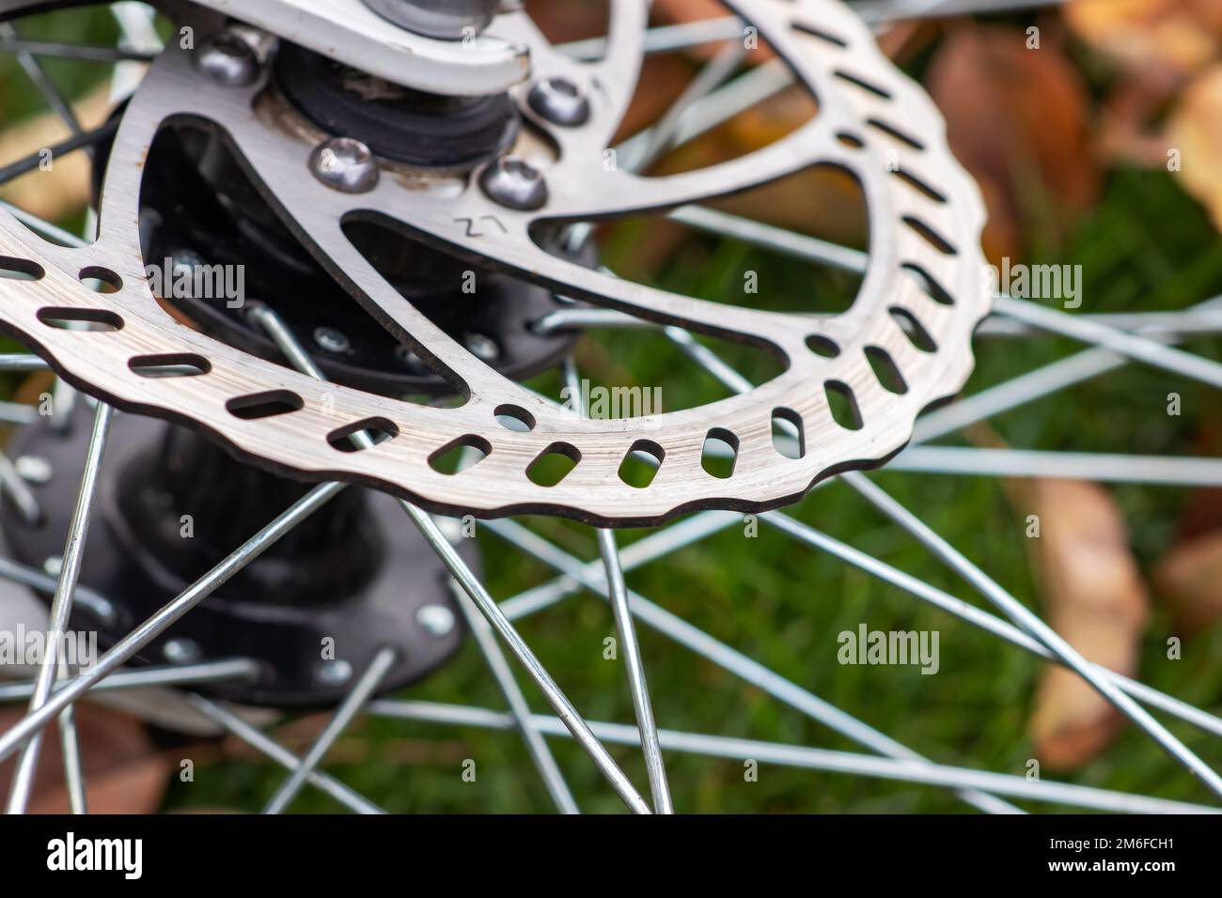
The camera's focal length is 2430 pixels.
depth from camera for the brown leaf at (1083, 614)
456 mm

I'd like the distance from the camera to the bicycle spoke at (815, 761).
379 mm

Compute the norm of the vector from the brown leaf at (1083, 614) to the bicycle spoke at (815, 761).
97 mm

